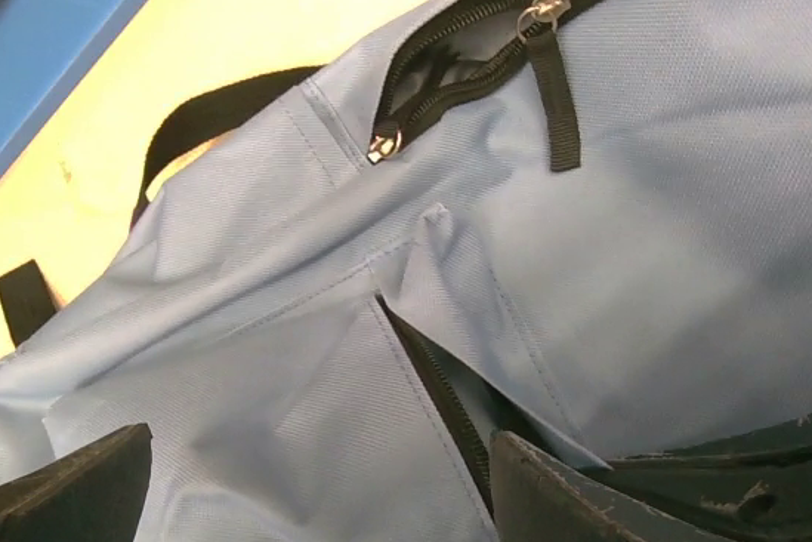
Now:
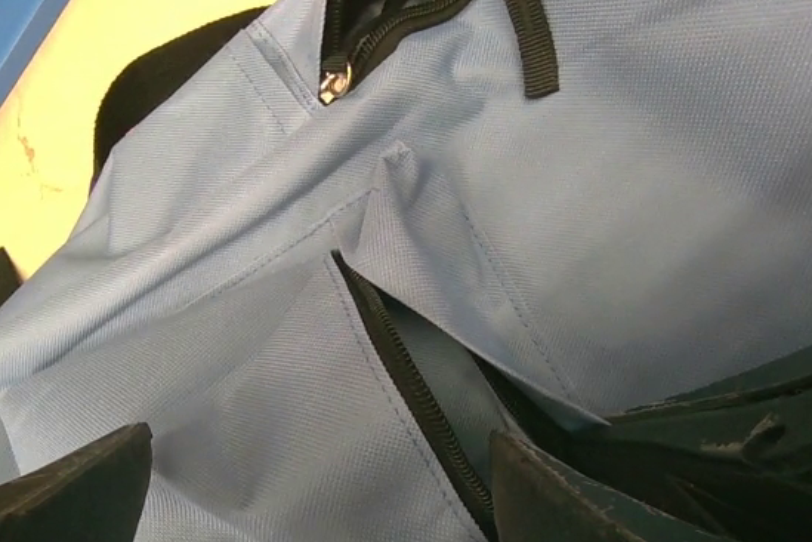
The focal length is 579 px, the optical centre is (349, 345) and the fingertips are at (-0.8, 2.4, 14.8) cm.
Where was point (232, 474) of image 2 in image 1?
[282, 493]
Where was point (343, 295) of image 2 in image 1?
[389, 336]
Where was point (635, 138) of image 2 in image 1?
[643, 215]
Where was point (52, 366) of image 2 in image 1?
[99, 382]
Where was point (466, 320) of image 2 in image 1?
[490, 363]
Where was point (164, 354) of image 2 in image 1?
[217, 378]
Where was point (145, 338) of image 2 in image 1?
[197, 362]
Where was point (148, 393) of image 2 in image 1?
[203, 414]
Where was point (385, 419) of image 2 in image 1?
[434, 452]
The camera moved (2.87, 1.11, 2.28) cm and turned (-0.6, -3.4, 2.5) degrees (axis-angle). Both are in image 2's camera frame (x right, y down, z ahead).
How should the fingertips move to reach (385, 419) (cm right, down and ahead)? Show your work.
In image 1: (434, 452)
Lens distortion: small
With the camera's turn undone = (434, 452) rotated by (0.6, 3.4, -2.5) degrees = (474, 442)
Disparity in x = 474 - 385 = 89 px
Pixels from centre = 474 - 349 = 125 px
Depth = (focal length × move right - pixels from centre × move ahead) / disparity = (579 × 2.87 - 125 × 2.28) / 89 = (1661.73 - 285) / 89 = 1376.73 / 89 = 15.5 cm
Right of the camera = (x - centre x) × depth / focal length = (385 - 349) × 15.5 / 579 = 1.0 cm
Down from the camera = (y - centre y) × depth / focal length = (419 - 345) × 15.5 / 579 = 2.0 cm
Offset = (right, down, depth) - fingertips = (1.0, 2.0, 15.5) - (-0.8, 2.4, 14.8) = (1.8, -0.4, 0.7) cm
Between the fingers? maybe
